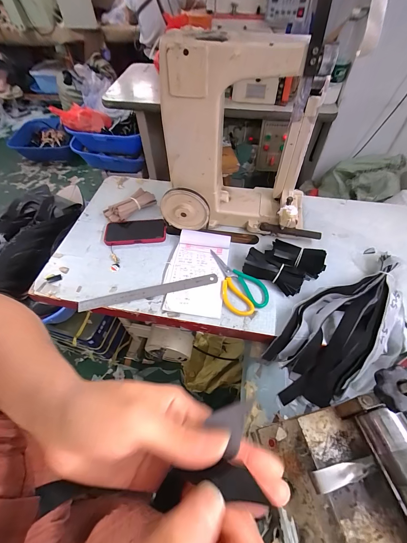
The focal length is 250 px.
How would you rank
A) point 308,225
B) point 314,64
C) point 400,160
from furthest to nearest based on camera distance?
point 400,160, point 308,225, point 314,64

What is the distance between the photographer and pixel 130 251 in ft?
2.23

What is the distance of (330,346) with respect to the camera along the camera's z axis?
20.54 inches

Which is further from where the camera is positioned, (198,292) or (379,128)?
(379,128)

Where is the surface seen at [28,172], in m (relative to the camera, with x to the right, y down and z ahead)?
(-1.602, -0.903, 2.313)

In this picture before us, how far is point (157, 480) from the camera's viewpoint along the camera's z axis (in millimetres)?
178

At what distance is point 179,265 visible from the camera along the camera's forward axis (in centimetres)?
63.3

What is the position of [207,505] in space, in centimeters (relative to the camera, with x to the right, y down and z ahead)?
(0.2, 11.8, 12.7)

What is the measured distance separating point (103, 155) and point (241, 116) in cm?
95.4

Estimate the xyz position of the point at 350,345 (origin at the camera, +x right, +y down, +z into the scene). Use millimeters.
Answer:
(295, 148, 506)

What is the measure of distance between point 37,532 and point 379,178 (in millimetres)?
1566

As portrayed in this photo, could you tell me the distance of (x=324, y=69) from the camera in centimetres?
46.5

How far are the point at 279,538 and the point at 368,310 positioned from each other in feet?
1.39

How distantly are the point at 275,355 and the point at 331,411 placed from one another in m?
0.20

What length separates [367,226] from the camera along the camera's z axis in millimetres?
731

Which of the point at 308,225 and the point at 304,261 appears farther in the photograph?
the point at 308,225

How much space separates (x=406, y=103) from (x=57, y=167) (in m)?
2.54

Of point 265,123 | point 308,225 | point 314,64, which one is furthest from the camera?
point 265,123

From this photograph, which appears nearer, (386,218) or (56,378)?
(56,378)

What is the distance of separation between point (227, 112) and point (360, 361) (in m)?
1.29

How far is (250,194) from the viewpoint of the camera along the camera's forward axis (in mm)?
754

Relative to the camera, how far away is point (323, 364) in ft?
1.71

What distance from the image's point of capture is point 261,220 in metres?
0.71
